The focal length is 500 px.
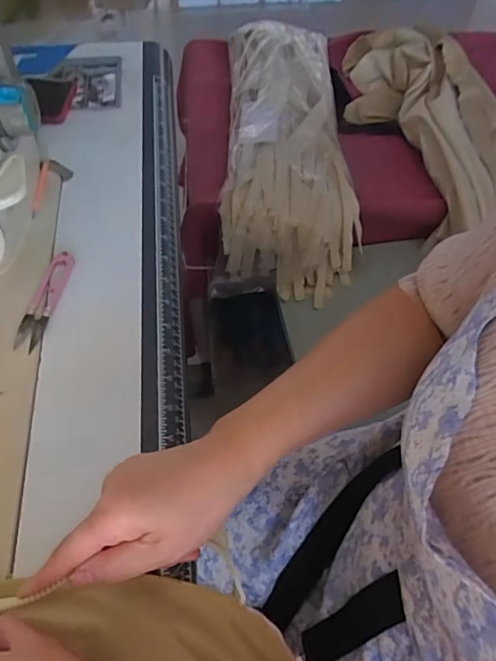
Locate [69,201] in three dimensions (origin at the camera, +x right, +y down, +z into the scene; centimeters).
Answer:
(-18.0, -13.0, 50.6)

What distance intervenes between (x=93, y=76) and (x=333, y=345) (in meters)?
0.492

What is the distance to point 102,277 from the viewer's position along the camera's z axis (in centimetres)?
46.6

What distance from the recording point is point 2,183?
37.8 cm

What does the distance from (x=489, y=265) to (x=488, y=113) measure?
28.41 inches

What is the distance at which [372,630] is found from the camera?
0.382 metres

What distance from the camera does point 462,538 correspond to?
0.248 meters

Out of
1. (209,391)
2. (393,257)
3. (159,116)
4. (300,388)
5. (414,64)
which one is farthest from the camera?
(209,391)

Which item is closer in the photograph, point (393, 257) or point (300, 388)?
point (300, 388)

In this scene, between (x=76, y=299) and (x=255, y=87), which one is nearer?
(x=76, y=299)

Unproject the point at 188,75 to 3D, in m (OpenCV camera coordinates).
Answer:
(-0.110, -0.476, 0.940)

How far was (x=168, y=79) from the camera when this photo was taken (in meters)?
0.641

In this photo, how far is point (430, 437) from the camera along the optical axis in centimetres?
25.7

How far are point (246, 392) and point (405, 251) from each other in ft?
1.653

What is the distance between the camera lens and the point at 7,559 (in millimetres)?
328

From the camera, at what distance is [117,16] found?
1.860 metres

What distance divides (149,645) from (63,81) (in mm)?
604

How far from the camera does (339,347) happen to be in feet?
1.206

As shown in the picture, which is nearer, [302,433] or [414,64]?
[302,433]

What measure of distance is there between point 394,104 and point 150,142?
580 millimetres

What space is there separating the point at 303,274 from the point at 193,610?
0.553 m

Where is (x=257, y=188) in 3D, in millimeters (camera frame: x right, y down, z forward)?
(14, -209, 739)

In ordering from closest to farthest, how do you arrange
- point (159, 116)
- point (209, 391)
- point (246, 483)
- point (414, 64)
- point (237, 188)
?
point (246, 483) < point (159, 116) < point (237, 188) < point (414, 64) < point (209, 391)
